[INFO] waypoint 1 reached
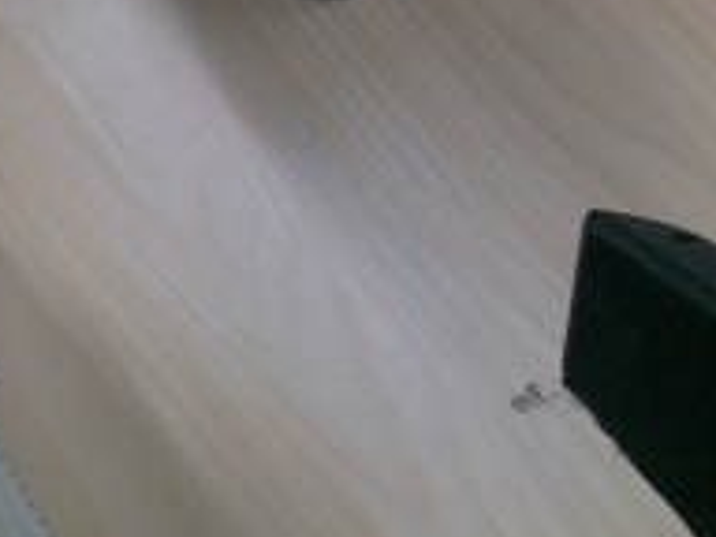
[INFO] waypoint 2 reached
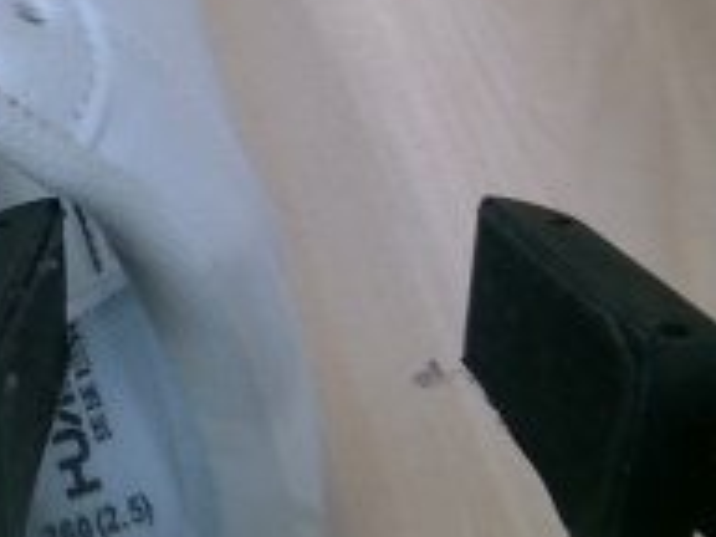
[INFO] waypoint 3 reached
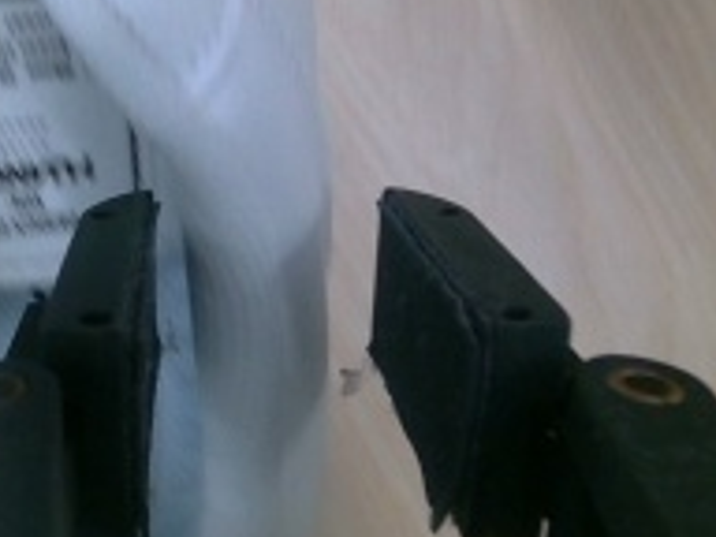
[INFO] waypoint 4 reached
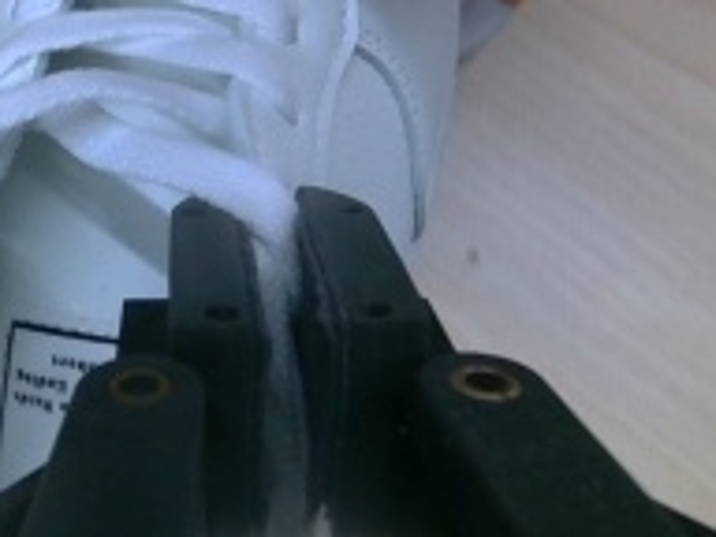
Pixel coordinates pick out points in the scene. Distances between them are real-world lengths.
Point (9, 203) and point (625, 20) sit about 7 inches from each other.
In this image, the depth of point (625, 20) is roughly 9 inches.
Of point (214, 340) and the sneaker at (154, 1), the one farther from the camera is the sneaker at (154, 1).
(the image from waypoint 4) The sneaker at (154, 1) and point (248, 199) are 2 inches apart.
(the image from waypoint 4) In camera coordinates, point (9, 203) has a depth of 5 inches.
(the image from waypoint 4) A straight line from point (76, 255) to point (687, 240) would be 7 inches long.
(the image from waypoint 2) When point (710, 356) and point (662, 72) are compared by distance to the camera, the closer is point (710, 356).
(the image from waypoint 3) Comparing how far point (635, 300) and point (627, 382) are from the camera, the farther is point (635, 300).
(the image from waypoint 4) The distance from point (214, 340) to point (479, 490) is 1 inch.
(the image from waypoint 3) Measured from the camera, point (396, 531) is 8 inches away.
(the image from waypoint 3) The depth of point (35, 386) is 3 inches.
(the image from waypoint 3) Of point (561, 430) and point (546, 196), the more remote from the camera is point (546, 196).
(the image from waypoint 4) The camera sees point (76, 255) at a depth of 5 inches.
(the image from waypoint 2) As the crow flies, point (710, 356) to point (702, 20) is 6 inches.
